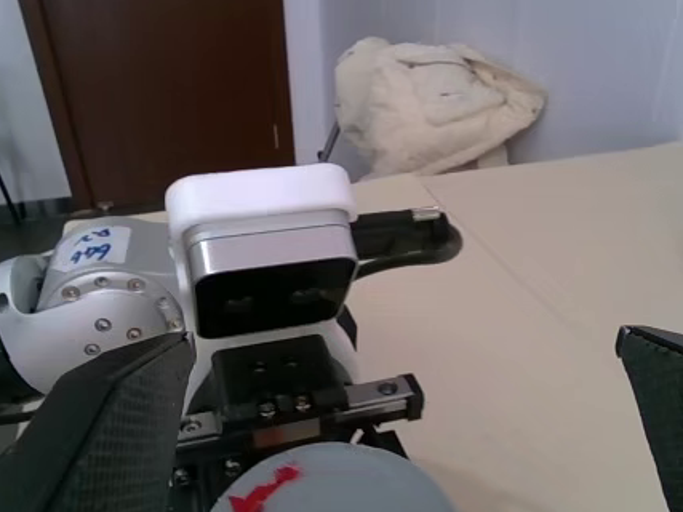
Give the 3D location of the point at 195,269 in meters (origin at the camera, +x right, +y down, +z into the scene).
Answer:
(-0.034, 0.003, 0.149)

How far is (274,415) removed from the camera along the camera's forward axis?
0.174 m

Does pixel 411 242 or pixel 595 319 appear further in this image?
pixel 595 319

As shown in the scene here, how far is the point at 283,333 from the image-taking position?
0.189 meters

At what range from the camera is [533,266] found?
1.831 ft

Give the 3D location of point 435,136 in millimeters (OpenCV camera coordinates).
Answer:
(173, -217, 1162)

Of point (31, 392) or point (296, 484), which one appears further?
point (31, 392)

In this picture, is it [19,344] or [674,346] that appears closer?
[674,346]

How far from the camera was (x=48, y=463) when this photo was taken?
0.062 metres

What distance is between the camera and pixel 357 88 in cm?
133.5

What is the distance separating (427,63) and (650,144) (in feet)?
1.626

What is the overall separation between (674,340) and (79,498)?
0.261 ft

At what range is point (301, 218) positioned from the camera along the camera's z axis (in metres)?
0.154

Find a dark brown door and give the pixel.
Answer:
(163, 36)

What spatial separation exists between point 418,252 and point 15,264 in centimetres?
16.0

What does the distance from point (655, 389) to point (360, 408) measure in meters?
0.106

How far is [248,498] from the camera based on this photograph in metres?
0.120

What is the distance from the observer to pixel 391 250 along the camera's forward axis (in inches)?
7.38
